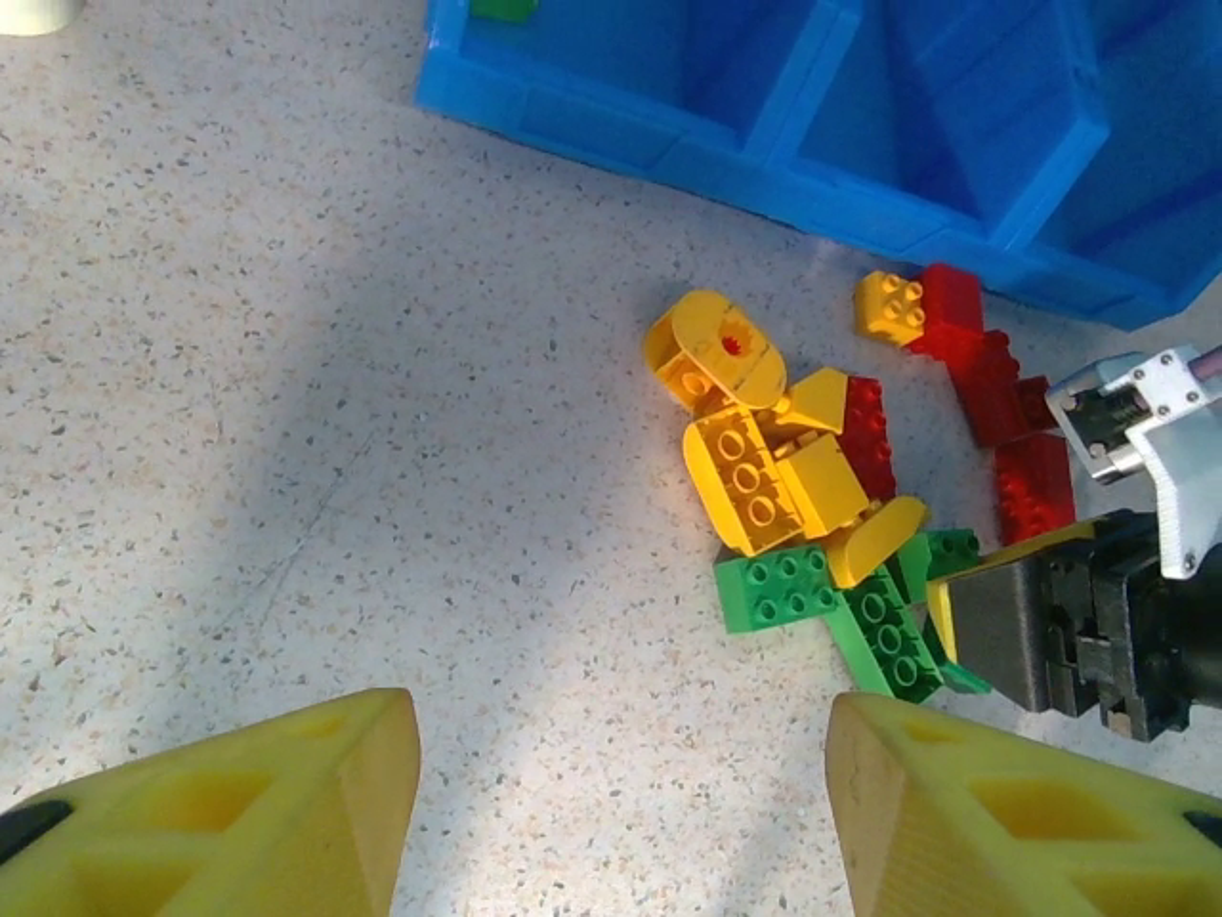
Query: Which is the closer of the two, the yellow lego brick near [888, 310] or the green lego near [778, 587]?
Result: the green lego
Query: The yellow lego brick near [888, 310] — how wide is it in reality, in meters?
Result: 0.040 meters
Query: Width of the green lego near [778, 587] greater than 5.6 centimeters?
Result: no
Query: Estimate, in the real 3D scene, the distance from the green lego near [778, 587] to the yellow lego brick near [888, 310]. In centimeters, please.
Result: 17.0 centimeters
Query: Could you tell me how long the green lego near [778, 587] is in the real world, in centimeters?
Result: 5.2 centimeters
